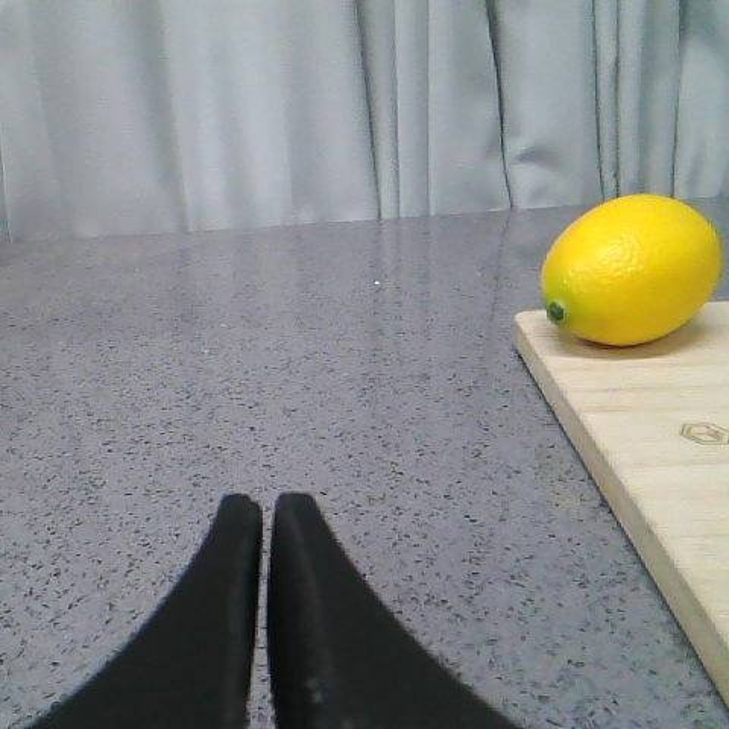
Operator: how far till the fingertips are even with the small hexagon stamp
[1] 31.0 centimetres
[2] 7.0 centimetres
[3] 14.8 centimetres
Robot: 3
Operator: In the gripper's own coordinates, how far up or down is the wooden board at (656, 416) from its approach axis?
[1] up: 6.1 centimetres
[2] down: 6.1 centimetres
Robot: 2
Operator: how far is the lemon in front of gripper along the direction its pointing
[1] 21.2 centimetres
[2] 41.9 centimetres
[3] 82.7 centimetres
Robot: 1
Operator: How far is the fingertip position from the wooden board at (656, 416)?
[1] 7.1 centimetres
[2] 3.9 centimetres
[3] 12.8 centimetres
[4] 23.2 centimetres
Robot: 4
